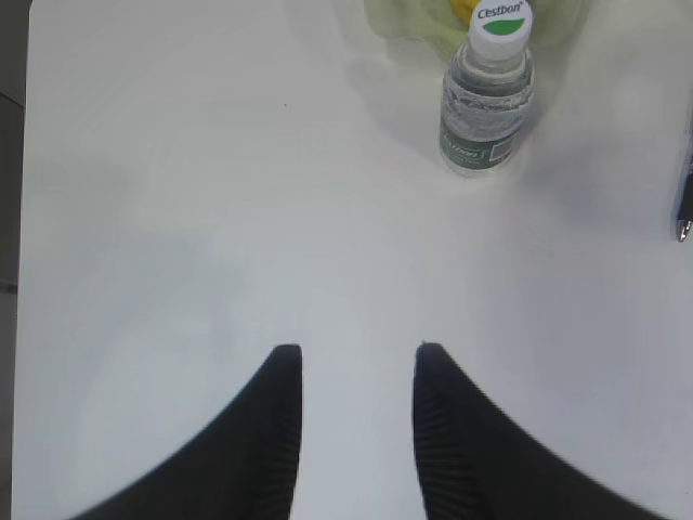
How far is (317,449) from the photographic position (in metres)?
0.415

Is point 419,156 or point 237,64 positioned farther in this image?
point 237,64

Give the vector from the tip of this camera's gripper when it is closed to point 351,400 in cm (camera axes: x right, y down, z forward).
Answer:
(0.2, 9.2, 29.8)

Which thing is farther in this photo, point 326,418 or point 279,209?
point 279,209

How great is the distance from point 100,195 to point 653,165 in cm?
47.8

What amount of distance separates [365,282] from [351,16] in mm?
252

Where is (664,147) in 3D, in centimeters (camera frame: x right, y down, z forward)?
(25.2, -7.6, 42.6)

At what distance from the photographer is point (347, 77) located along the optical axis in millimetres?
487

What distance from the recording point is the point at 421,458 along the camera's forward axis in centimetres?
10.9

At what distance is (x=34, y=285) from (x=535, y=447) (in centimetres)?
51.5

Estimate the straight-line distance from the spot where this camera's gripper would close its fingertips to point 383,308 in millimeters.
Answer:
313

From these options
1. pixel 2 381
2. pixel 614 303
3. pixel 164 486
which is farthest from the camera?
pixel 2 381

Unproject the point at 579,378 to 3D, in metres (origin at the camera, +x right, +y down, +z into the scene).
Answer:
(0.172, 0.100, 0.396)

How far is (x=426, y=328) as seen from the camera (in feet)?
1.385

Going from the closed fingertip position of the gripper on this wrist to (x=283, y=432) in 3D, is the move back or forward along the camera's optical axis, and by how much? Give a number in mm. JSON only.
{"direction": "back", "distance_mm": 29}

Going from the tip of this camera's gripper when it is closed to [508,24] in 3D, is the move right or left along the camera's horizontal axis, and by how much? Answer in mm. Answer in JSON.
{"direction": "right", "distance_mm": 83}

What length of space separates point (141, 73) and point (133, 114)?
4.4 cm

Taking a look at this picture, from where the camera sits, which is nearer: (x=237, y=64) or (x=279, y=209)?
(x=279, y=209)

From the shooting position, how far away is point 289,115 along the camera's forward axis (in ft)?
1.597

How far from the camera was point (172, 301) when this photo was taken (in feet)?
1.519

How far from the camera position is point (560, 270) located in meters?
0.416

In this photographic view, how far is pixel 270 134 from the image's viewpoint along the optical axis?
19.10 inches

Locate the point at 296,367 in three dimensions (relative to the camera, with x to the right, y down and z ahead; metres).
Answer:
(-0.010, 0.025, 0.106)

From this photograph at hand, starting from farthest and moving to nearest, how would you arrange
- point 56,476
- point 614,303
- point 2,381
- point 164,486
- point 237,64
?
point 2,381
point 237,64
point 56,476
point 614,303
point 164,486

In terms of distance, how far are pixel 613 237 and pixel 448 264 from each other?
12.7cm

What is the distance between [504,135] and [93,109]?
15.41 inches

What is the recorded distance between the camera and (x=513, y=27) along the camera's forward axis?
0.921 ft
